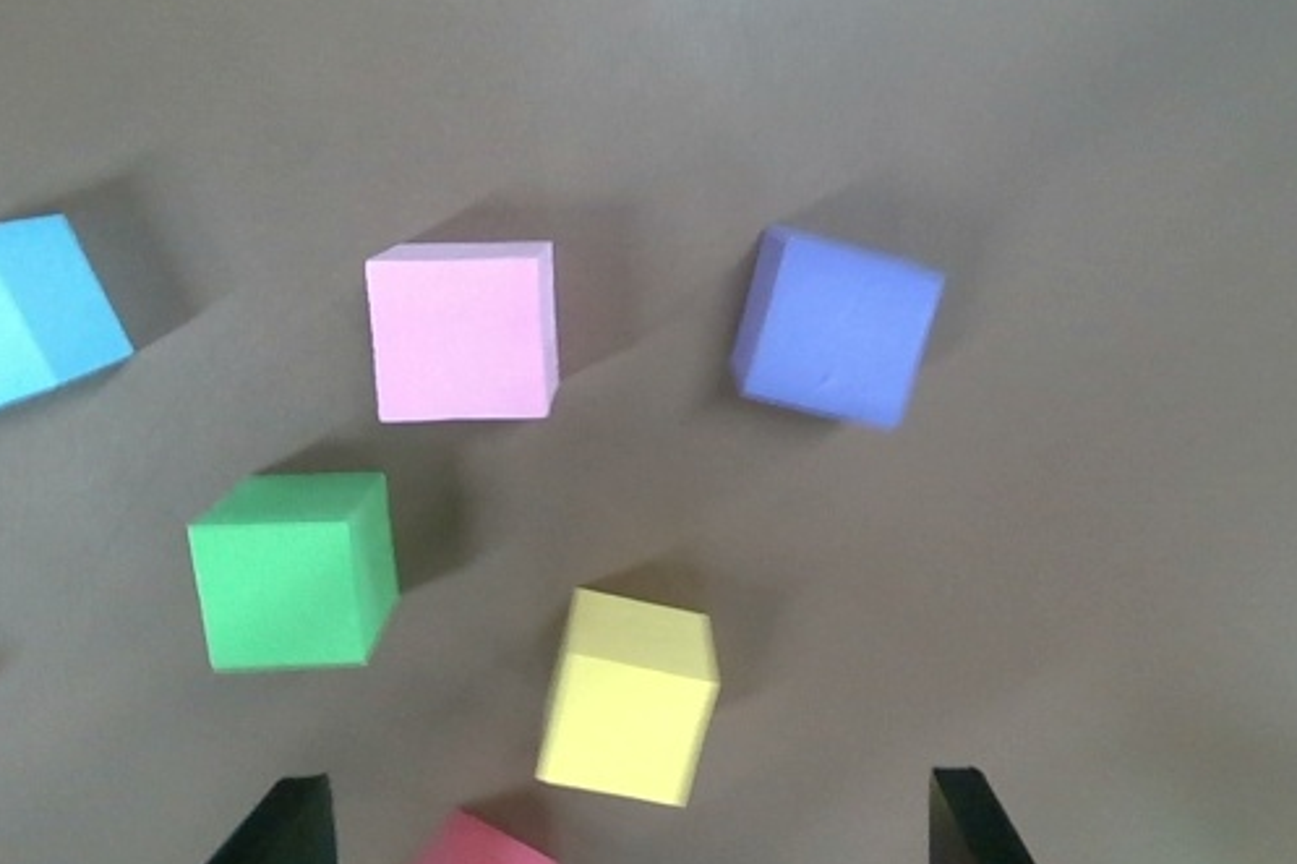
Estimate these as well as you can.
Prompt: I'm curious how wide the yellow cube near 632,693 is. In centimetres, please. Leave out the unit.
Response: 6

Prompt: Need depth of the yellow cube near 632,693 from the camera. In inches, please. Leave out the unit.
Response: 16

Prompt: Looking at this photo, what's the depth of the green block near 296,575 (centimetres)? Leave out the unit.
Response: 38

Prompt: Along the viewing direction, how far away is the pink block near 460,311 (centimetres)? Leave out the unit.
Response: 36

